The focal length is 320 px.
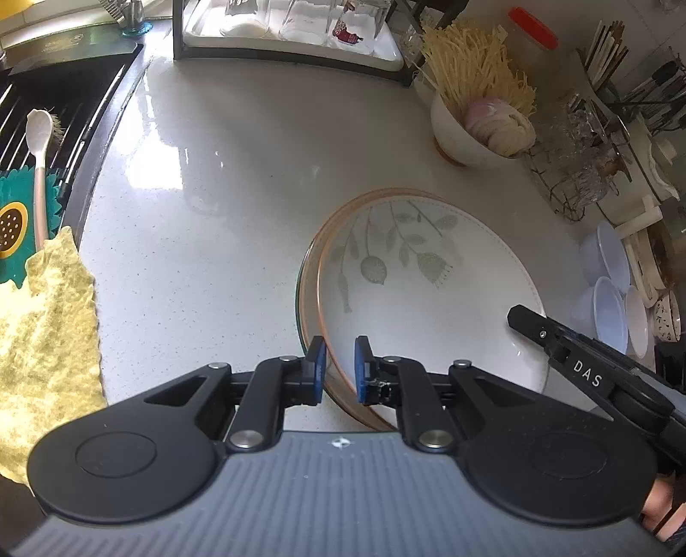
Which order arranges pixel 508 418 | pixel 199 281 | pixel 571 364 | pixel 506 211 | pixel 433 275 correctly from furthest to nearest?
pixel 506 211, pixel 433 275, pixel 199 281, pixel 571 364, pixel 508 418

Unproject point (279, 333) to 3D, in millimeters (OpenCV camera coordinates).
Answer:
(-45, 45, 221)

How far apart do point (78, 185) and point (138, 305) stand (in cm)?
12.7

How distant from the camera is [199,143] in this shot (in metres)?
0.245

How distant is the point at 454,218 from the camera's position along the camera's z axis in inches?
9.13

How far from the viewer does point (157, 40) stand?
0.270 meters

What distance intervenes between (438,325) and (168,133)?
0.279 metres

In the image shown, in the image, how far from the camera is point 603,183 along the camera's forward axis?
0.326 meters

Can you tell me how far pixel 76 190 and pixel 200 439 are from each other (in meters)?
0.260

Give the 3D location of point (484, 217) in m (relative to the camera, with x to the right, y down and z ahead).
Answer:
(0.157, -0.059, 0.331)

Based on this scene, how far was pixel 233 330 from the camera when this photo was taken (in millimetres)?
210

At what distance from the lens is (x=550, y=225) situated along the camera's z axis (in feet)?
1.249

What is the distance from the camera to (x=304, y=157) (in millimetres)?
275

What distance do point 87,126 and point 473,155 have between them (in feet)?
1.299

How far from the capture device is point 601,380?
11.9 cm

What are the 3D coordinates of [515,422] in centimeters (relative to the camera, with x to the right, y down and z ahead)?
(4.0, 3.5, 6.0)

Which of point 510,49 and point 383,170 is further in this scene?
point 510,49

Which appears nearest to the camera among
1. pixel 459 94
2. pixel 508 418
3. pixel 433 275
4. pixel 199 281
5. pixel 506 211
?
pixel 508 418

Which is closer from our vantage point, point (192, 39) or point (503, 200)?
point (192, 39)

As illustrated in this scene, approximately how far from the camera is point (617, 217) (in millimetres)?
458

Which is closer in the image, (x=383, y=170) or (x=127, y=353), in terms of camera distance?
(x=127, y=353)

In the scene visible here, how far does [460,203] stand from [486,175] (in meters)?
0.079

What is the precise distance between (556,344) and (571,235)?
337 millimetres
